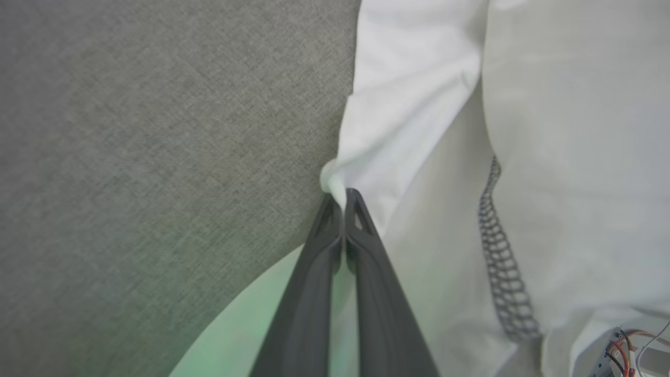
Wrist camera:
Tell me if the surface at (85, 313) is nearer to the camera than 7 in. yep
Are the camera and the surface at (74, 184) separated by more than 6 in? nope
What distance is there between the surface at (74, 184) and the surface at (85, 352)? ~2.1 in
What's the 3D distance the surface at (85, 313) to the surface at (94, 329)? ~0.2 in
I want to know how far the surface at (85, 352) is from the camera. ~2.9 in
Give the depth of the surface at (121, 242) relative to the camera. ~3.1 in
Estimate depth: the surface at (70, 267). ~2.9 in
